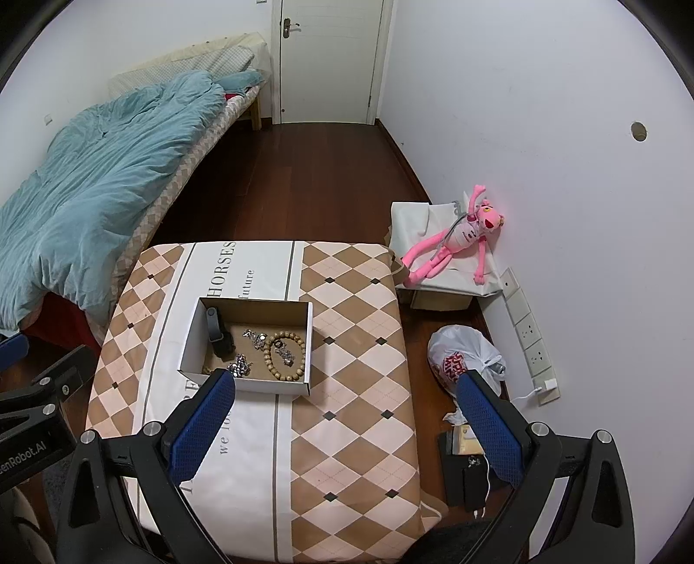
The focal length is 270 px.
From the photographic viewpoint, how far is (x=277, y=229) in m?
1.205

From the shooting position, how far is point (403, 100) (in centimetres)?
145.6

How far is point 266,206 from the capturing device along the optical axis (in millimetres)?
1305

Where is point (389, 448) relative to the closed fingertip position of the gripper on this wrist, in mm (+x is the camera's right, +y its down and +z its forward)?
(62, 181, 202)

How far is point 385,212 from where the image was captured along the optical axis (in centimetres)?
135.1

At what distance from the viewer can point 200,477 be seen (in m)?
0.275

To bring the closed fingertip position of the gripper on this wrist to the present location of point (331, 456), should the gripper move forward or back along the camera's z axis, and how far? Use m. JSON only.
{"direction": "forward", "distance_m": 0.192}

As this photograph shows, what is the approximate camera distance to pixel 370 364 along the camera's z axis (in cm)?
40.7

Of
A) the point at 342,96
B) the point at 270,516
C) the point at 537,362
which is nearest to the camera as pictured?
the point at 270,516

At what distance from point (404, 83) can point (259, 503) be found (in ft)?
6.991

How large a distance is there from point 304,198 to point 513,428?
1442 millimetres

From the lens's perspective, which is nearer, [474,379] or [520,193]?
[474,379]

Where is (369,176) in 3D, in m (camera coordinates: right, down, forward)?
(0.156, -0.737, 1.554)

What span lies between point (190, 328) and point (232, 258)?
21.1 centimetres

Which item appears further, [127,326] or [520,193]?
[520,193]

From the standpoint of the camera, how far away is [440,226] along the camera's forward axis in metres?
0.991

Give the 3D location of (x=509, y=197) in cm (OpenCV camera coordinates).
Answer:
(53.4, -31.7, 70.9)

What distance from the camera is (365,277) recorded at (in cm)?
50.4

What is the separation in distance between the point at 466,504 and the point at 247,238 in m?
1.367

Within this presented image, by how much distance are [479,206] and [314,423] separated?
0.810 metres

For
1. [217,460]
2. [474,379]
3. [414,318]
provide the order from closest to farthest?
[474,379] < [217,460] < [414,318]

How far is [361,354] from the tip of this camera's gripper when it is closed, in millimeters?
293

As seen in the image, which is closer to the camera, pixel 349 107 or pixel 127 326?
pixel 127 326

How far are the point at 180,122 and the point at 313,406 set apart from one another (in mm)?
1083

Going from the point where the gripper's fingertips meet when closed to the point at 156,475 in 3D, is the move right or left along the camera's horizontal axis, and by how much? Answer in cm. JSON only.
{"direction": "left", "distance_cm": 5.0}

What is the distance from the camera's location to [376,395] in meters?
0.378

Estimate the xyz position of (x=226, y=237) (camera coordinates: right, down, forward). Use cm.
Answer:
(-55.7, -26.7, 115.2)
